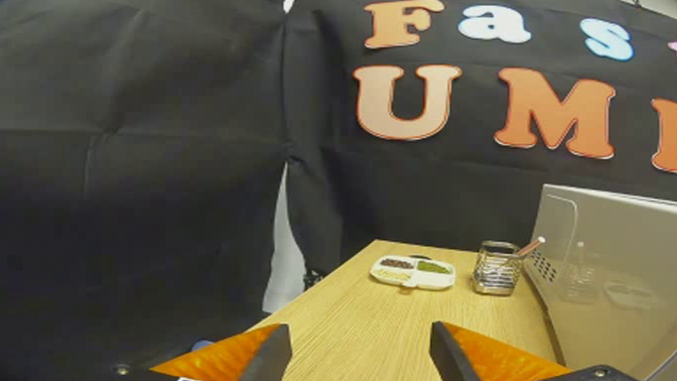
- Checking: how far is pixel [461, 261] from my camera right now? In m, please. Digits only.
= 0.738
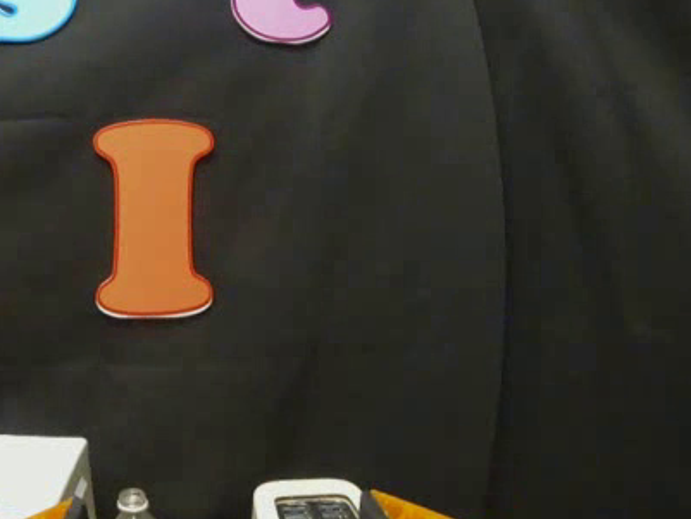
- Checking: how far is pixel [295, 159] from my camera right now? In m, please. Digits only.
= 0.767
